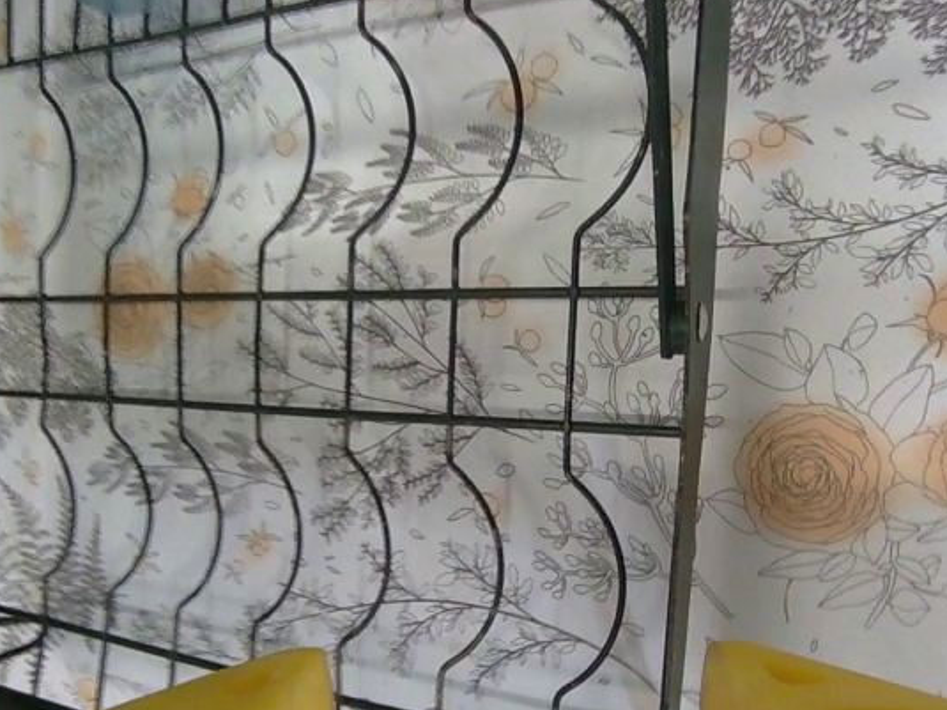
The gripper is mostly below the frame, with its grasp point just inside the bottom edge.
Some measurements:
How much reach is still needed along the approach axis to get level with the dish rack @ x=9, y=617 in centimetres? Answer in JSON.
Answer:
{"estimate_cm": 15.6}
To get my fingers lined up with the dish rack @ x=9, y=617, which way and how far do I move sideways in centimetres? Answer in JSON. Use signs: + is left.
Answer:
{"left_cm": 20.9}
